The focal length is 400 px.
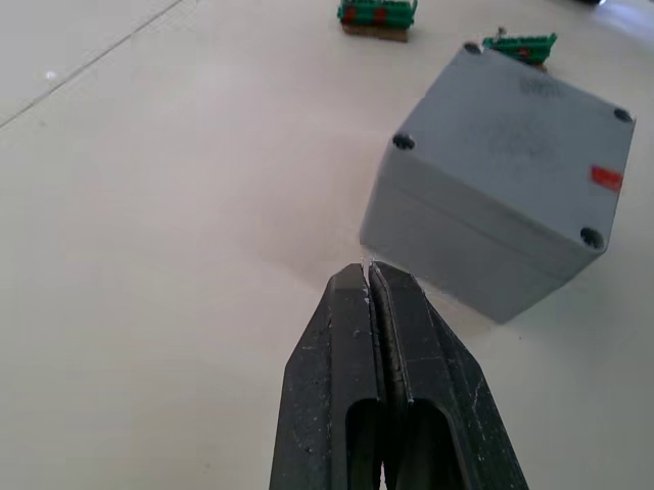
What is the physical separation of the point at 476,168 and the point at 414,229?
1.22 inches

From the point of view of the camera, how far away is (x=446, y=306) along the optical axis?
15.5 centimetres

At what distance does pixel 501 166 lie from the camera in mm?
125

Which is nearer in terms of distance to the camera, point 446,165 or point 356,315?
point 356,315

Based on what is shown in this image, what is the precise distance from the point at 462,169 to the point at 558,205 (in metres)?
0.030

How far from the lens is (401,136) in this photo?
0.416 ft

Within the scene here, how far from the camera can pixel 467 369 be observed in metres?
0.065

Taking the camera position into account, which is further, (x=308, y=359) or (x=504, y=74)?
(x=504, y=74)

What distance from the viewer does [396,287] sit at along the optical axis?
7.9 cm

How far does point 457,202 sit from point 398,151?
0.080 ft

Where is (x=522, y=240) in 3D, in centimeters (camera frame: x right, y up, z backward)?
(5.9, 0.1, -12.2)

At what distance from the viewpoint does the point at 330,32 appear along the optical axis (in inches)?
9.63

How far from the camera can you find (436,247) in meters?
0.145

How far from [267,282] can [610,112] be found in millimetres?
144

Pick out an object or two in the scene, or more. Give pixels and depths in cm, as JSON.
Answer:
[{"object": "lid", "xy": [511, 116], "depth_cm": 13.9}]

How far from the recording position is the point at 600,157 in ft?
0.440

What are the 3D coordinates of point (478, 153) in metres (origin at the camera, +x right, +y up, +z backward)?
(0.047, 0.028, -0.127)

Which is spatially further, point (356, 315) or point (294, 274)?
point (294, 274)
